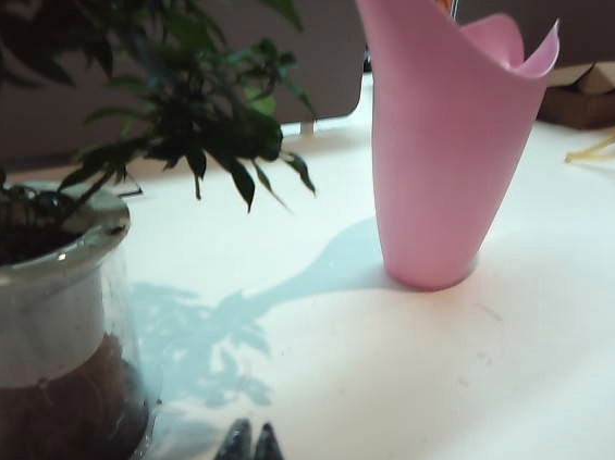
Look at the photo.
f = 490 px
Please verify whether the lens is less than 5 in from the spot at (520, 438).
no
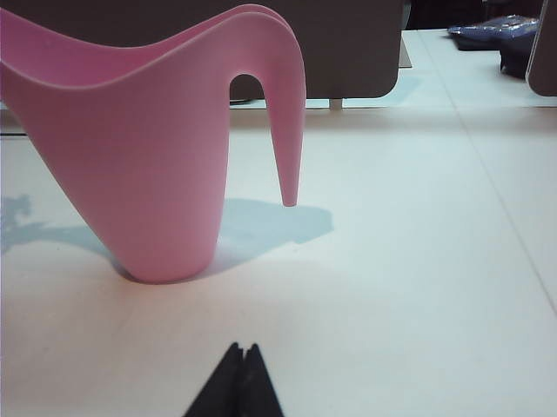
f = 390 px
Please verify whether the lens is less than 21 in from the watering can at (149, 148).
yes
